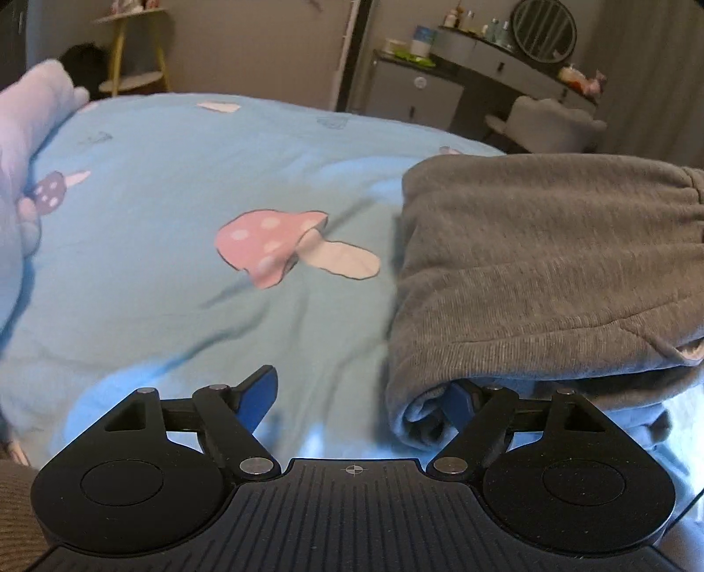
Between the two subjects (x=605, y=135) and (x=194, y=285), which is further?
(x=605, y=135)

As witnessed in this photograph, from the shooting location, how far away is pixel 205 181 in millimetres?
318

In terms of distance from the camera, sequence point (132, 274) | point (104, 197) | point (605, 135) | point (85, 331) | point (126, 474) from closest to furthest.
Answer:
point (126, 474)
point (85, 331)
point (132, 274)
point (104, 197)
point (605, 135)

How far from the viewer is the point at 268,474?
2.39 inches

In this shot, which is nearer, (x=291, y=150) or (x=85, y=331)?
(x=85, y=331)

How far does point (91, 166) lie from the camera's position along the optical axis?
1.002 feet

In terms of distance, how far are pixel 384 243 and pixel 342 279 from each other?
67 millimetres

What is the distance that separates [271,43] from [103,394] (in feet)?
6.11

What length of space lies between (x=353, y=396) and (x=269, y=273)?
0.12 metres

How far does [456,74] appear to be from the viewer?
1.23 metres

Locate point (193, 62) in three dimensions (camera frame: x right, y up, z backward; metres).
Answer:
(-0.898, 1.298, -1.360)

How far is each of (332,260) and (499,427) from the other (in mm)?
216

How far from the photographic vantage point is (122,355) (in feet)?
0.59

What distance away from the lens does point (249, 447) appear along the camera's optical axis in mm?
69

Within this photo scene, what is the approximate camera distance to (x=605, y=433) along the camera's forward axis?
61mm

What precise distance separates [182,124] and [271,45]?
1454 millimetres

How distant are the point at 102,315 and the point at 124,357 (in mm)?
45

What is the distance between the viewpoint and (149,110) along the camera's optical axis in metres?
0.43

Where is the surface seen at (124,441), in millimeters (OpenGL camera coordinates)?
(-56, -36, -61)

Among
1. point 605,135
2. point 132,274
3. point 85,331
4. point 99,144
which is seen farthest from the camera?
point 605,135

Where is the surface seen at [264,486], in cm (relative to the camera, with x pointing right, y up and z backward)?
(-1.8, -3.9, -5.7)

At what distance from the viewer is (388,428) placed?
0.20 meters

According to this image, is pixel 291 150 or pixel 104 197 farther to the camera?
pixel 291 150
